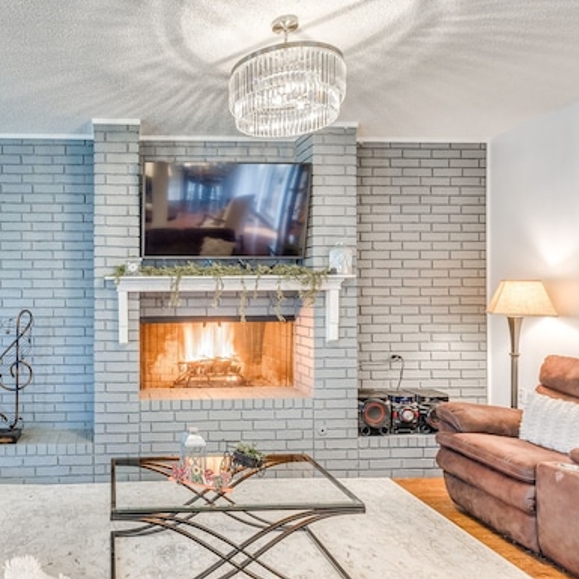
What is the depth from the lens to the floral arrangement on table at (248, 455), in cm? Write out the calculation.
Opposite edges: (231, 456), (264, 456)
True size across the line of sight ≈ 15.9 cm
Size in pixels = 264 - 231 = 33 px
Focal length ≈ 540 px
Distance = focal length * true size / size in pixels = 540 * 15.9 / 33 = 260.2 cm
